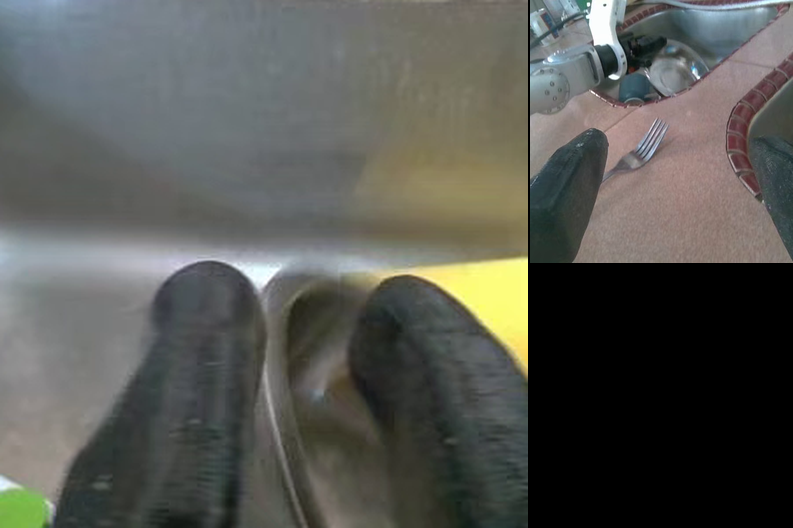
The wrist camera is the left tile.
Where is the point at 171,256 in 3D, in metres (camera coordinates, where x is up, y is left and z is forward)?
(0.004, 0.044, 0.334)

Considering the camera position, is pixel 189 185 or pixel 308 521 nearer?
pixel 308 521

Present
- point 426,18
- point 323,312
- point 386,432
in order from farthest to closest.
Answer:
point 426,18 → point 323,312 → point 386,432

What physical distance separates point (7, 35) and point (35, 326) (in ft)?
0.43

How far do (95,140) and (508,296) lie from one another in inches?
7.27

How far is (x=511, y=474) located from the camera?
0.203 ft

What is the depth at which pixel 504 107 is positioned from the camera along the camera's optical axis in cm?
25.8

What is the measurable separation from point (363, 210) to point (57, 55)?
0.14m

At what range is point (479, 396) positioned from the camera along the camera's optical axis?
7.0 cm

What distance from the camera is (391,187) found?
293 millimetres

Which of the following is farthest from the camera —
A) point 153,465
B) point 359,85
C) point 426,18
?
point 359,85

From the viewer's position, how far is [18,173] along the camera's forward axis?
0.32 m

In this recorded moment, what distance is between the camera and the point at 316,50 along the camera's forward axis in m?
0.26

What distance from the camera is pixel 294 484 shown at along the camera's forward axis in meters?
0.10

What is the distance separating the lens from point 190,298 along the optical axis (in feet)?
0.29

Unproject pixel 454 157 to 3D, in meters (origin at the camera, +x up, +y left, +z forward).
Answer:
(0.042, -0.074, 0.277)

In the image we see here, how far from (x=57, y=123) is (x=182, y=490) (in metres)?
0.27

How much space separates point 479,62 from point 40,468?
22.7cm

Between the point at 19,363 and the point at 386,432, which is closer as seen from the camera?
the point at 386,432

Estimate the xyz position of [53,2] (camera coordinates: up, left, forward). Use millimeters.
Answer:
(99, 80, 265)

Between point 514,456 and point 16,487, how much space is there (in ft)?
0.80

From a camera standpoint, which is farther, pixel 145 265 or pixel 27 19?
pixel 145 265

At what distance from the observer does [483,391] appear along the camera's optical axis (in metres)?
0.07
